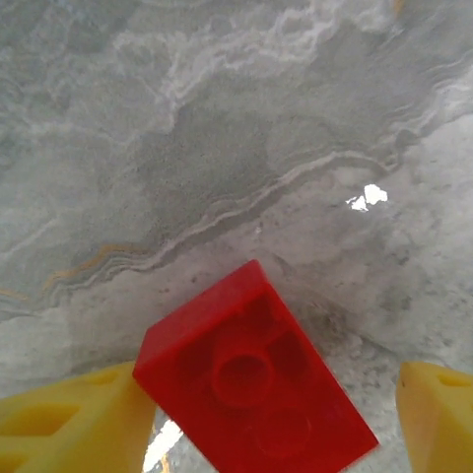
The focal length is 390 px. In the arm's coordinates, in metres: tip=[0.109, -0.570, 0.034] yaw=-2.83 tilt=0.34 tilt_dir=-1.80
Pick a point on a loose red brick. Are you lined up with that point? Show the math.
Loose red brick: at (251, 389)
Going straight down, the gripper lands at: (276, 382)
Offset right in the picture ≈ -0.008 m
Offset up in the picture ≈ 0.006 m
Picture right, in the arm's axes = (cos(yaw), sin(yaw)) = (cos(-2.83), sin(-2.83)) = (-0.952, -0.307)
Picture up, in the arm's axes = (-sin(yaw), cos(yaw)) = (0.307, -0.952)
Move = offset right × picture right + offset up × picture up = -0.008 × (-0.952, -0.307) + 0.006 × (0.307, -0.952) = (0.009, -0.003) m
New position = tip + move = (0.109, -0.570) + (0.009, -0.003) = (0.118, -0.573) m
Distance to move = √(0.009² + (-0.003)²) = 0.009 m
Lined up (within 0.02 m)? 0.009 < 0.02, so yes
